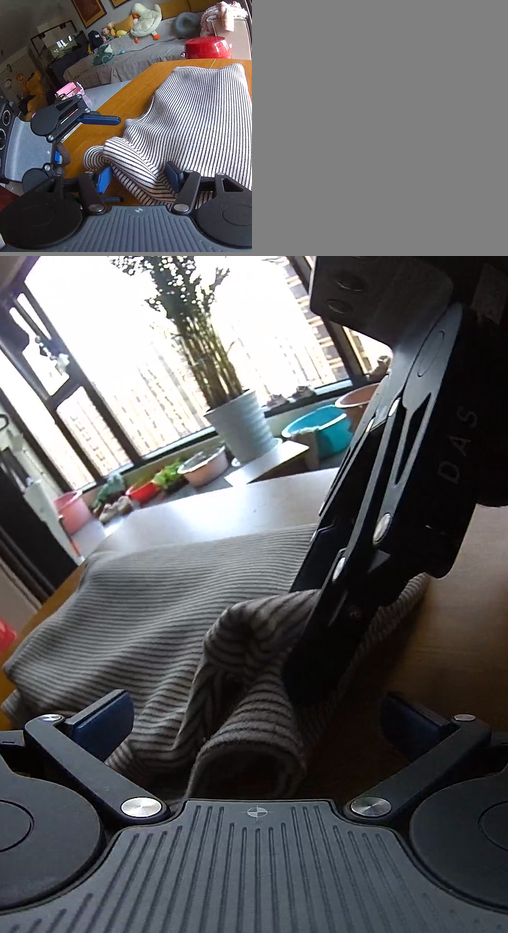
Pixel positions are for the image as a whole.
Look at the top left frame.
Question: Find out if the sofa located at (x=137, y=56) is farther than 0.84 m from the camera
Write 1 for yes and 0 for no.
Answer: 1

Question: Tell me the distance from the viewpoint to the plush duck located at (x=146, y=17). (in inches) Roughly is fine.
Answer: 58 in.

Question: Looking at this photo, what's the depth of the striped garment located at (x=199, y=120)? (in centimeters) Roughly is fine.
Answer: 17 cm.

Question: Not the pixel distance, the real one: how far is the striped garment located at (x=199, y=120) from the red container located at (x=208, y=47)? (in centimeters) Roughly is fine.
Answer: 58 cm.

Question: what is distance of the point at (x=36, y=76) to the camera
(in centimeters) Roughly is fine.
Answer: 219 cm.

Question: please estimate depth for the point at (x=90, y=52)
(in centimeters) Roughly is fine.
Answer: 254 cm.

